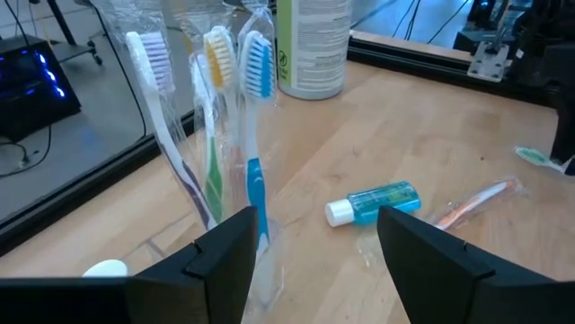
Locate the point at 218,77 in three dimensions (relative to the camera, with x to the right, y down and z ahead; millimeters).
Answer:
(-35, -43, 144)

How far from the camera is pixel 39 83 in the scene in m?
1.806

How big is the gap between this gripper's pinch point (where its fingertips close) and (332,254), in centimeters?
15.6

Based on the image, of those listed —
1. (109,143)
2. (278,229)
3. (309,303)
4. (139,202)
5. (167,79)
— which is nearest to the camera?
(167,79)

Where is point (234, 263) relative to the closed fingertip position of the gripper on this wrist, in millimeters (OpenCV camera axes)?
(-25, 7, -32)

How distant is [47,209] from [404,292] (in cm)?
32.1

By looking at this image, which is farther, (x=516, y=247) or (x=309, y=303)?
(x=516, y=247)

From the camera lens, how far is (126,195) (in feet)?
1.001

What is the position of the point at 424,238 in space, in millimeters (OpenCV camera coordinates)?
(35, 19, 76)

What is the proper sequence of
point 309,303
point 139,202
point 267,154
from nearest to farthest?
1. point 309,303
2. point 139,202
3. point 267,154

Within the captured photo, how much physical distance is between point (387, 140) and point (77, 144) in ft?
6.470

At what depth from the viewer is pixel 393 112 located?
0.425 m

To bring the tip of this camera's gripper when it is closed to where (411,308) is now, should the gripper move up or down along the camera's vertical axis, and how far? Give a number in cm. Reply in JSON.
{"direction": "down", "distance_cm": 2.2}

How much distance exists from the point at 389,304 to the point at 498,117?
0.344m

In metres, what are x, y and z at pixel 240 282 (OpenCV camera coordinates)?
(-0.014, 0.033, 0.083)

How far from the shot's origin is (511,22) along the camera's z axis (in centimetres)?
44.4

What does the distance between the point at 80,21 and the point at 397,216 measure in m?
3.793

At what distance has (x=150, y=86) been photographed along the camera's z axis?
0.133m

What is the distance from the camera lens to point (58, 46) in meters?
2.571

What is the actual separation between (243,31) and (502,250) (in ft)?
0.906

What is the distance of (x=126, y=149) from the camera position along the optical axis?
336mm

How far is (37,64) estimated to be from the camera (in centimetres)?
176.5

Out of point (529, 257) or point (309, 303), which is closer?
point (309, 303)

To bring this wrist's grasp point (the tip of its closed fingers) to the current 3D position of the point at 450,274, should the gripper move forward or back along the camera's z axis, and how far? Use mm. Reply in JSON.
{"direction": "back", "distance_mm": 45}

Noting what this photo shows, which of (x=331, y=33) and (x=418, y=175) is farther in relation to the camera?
(x=331, y=33)

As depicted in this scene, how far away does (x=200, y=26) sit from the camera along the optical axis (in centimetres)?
14.2

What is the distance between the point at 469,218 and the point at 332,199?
5.21 inches
